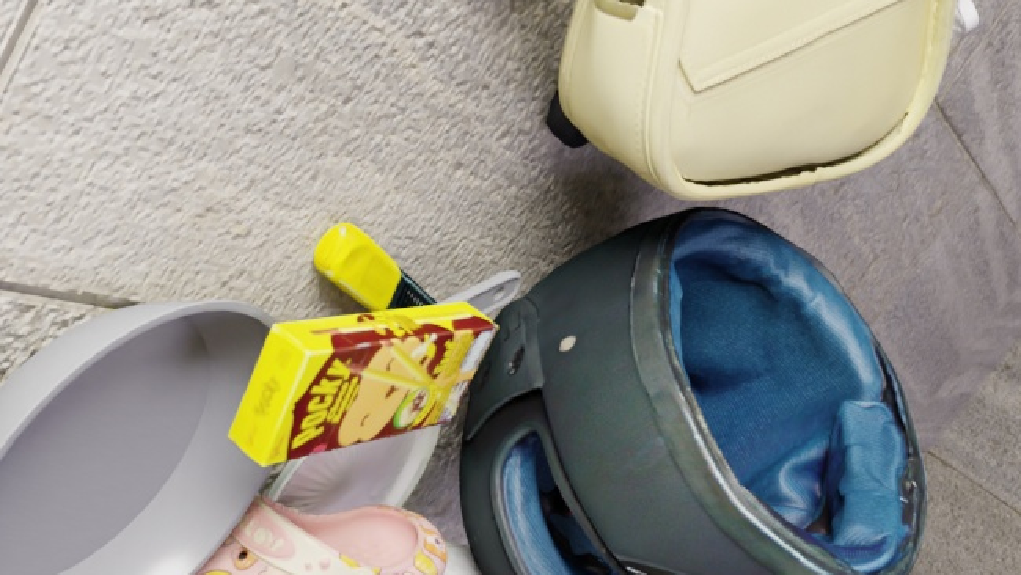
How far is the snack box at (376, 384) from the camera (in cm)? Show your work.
Endpoints: (244, 391), (492, 330)
True size ≈ 12.1 cm
Size in pixels = √((492 − 244)² + (391 − 330)²) = 255 px
Focal length ≈ 1440 px
Depth = focal length × true size / size in pixels = 1440 × 12.1 / 255 = 68.3 cm
